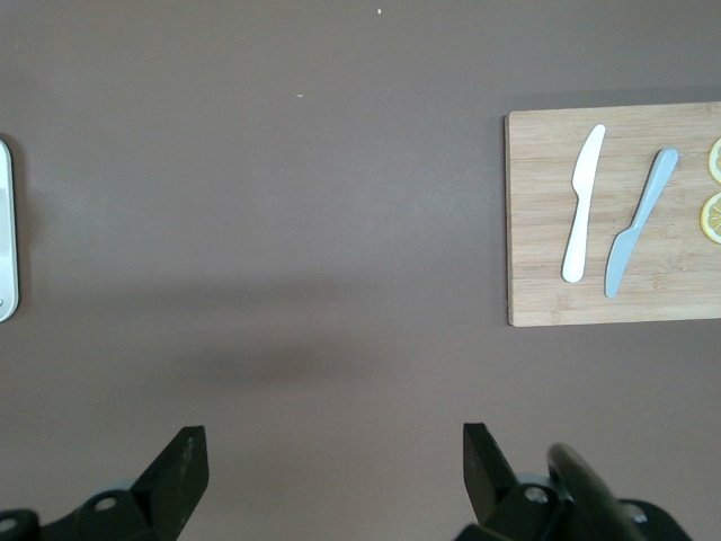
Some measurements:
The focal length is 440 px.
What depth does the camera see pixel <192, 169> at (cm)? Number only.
49.2

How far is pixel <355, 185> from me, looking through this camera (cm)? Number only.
49.2

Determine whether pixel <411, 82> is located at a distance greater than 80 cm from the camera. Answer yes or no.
no

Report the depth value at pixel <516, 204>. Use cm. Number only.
48.0

